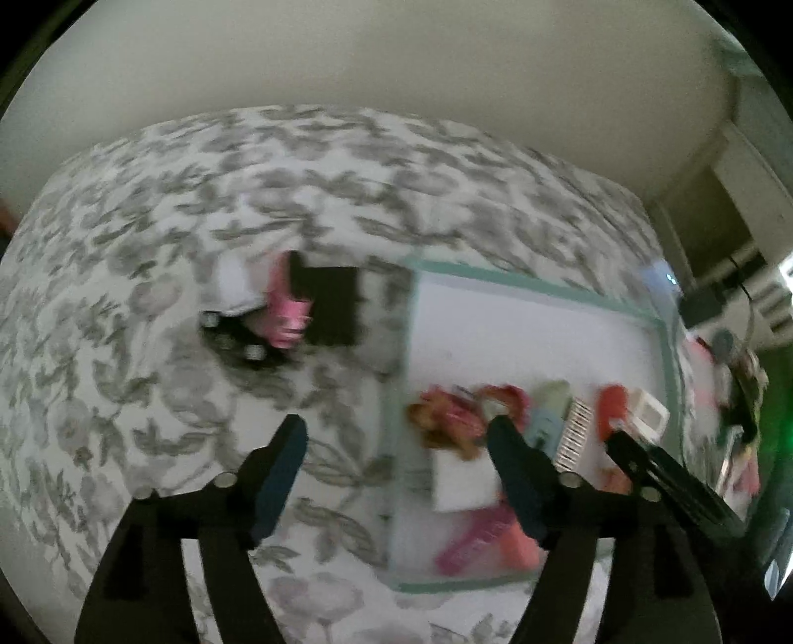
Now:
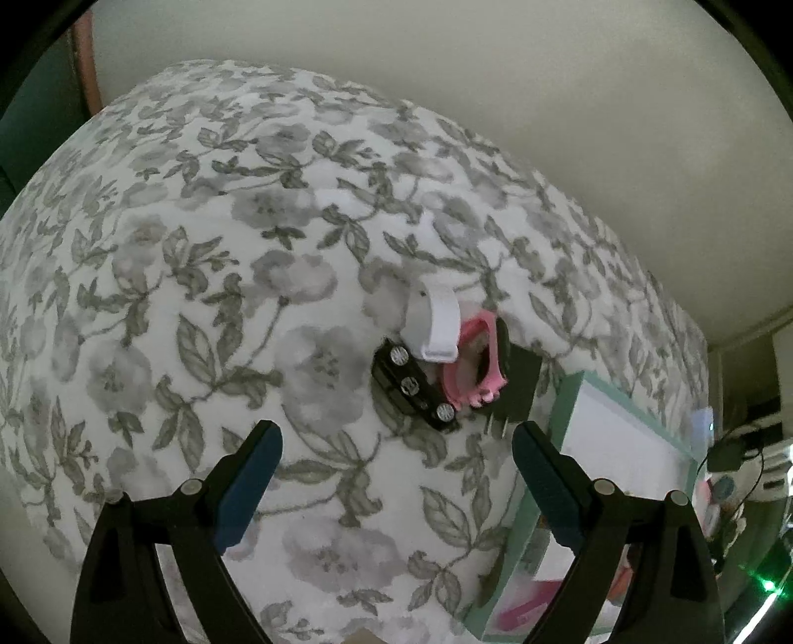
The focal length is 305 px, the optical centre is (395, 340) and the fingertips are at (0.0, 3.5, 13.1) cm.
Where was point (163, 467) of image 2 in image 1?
[110, 478]
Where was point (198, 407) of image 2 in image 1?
[116, 421]
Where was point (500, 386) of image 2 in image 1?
[304, 310]
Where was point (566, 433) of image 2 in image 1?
[414, 330]
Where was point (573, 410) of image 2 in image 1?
[417, 305]
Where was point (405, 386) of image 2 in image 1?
[220, 344]
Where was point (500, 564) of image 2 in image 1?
[393, 498]
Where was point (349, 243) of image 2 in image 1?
[186, 252]
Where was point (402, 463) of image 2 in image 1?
[257, 413]
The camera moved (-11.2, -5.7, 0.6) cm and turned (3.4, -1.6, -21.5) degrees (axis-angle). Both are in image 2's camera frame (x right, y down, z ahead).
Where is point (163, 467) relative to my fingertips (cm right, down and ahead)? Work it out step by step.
Same point in image 1: (110, 478)
Lens distortion: too large to triangulate
Estimated depth ≈ 14.7 cm
Right of the camera ≈ -15.5 cm
Down from the camera ≈ 8.5 cm
Offset = (right, down, depth) - fingertips = (-15.5, 8.5, 14.7) - (0.0, 3.5, 13.1) = (-15.5, 5.0, 1.6) cm
Between the fingers? no
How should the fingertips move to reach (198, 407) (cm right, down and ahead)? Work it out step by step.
Same point in image 1: (116, 421)
Lens distortion: too large to triangulate
Estimated depth ≈ 16.9 cm
Right of the camera ≈ -13.1 cm
Down from the camera ≈ 4.5 cm
Offset = (right, down, depth) - fingertips = (-13.1, 4.5, 16.9) - (0.0, 3.5, 13.1) = (-13.1, 1.0, 3.8) cm
Between the fingers? no
